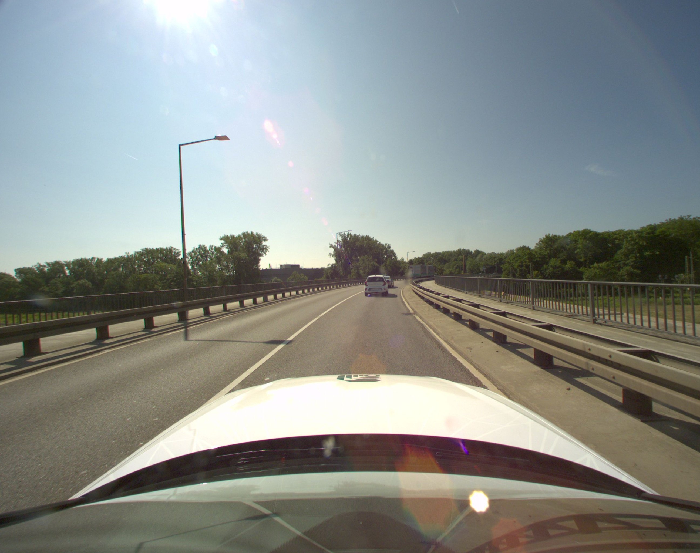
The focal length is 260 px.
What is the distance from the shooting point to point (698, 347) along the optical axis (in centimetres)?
413

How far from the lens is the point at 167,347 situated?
227 inches

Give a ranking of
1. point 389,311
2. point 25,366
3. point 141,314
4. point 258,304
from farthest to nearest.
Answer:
point 258,304 > point 389,311 > point 141,314 > point 25,366

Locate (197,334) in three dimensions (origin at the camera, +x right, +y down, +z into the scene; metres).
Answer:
(-4.36, 1.62, 7.26)

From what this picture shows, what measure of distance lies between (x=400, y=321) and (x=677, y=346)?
5.72m

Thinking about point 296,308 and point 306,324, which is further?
point 296,308

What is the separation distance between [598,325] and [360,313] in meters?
7.06

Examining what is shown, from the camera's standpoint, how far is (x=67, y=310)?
26.6 ft

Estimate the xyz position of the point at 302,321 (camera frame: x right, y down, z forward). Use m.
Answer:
(-1.75, 1.54, 8.68)

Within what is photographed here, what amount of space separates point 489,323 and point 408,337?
80.0 inches

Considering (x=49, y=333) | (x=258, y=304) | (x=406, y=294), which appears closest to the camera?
(x=49, y=333)

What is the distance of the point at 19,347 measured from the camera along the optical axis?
591 cm

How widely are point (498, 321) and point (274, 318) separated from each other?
7378 mm

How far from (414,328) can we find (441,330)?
886 millimetres

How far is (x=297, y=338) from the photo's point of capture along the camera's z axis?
642 cm

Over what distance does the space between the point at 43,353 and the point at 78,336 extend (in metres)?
2.02

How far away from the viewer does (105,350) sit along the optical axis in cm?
558

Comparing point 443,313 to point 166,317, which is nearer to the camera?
point 443,313

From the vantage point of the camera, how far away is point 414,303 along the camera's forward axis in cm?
1258

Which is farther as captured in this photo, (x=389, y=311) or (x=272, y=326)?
(x=389, y=311)

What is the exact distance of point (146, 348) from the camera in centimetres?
586

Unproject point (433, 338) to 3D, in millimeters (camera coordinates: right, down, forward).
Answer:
(1847, 1475, 6164)

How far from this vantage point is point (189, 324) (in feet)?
27.8
